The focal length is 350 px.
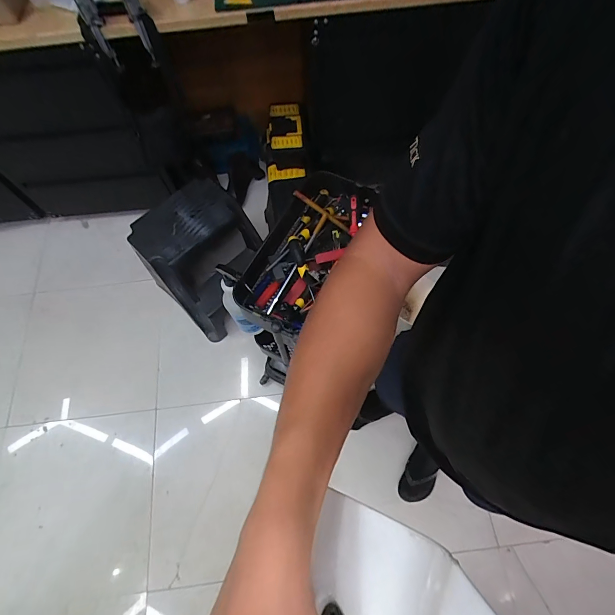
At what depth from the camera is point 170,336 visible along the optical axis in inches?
60.86

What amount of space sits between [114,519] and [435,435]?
1397 mm

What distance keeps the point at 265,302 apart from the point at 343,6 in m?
0.897

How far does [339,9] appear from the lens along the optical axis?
102.4 centimetres

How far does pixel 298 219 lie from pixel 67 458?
1.303 m

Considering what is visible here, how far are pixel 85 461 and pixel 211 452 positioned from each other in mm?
498

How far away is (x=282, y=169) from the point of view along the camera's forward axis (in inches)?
65.05

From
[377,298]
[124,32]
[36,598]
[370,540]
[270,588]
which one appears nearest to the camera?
[270,588]

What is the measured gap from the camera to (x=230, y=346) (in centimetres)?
154.6

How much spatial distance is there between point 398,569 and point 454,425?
20.7 cm

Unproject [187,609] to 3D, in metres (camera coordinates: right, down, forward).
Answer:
(-0.394, 0.994, 1.165)

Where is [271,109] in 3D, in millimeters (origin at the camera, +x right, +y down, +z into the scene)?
(-165, -914, 1635)

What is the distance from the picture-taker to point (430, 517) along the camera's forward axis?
50.98 inches

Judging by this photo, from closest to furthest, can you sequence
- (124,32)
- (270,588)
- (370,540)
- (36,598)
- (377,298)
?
(270,588), (370,540), (377,298), (124,32), (36,598)

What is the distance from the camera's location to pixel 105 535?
1.306 m

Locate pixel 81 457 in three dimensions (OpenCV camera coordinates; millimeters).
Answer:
(-877, 584, 1373)

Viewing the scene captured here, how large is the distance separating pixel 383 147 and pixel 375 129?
4.23 inches

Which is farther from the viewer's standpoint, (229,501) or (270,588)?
(229,501)

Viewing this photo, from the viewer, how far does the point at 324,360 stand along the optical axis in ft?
0.874

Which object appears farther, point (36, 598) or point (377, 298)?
point (36, 598)

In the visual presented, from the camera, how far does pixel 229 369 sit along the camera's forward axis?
1.516m

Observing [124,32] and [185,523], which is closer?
[124,32]

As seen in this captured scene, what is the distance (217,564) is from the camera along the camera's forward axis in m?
1.229
